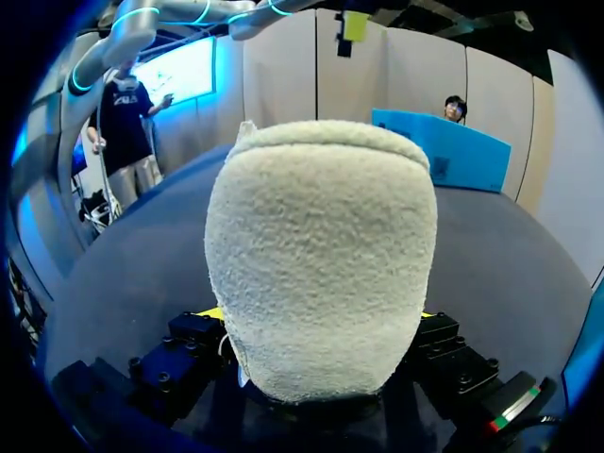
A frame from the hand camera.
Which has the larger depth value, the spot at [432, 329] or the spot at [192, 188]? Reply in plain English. Farther: the spot at [192, 188]
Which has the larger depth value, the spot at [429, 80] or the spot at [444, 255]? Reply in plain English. Farther: the spot at [429, 80]
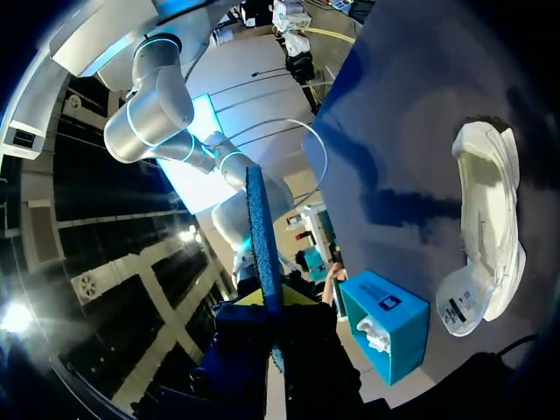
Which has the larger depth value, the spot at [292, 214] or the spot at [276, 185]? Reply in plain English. Farther: the spot at [292, 214]
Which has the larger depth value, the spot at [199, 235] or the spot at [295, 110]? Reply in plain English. Farther: the spot at [199, 235]
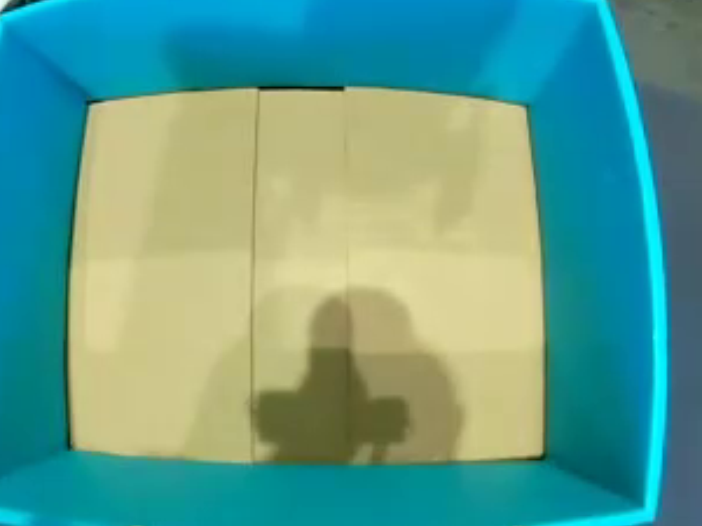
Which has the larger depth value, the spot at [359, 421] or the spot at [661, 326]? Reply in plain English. Farther: the spot at [359, 421]
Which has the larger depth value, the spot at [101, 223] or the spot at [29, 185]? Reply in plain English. Farther: the spot at [101, 223]
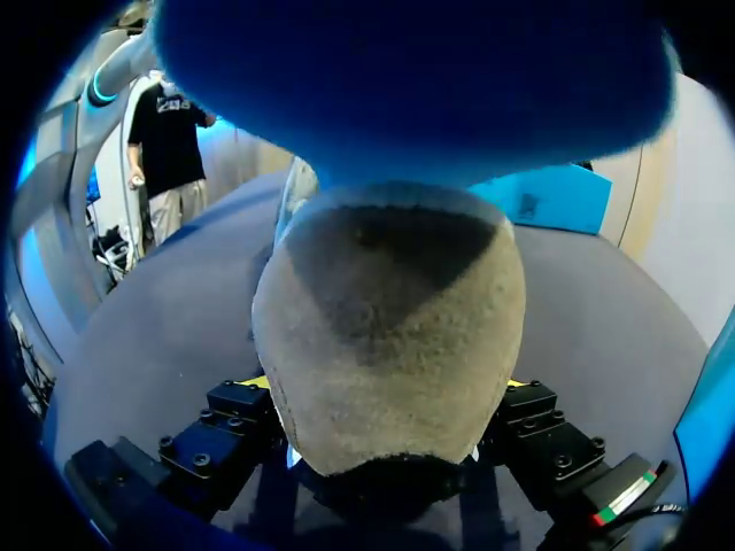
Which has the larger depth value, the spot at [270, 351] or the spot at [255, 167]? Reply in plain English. Farther: the spot at [255, 167]
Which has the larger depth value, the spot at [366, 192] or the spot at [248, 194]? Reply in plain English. Farther: the spot at [248, 194]
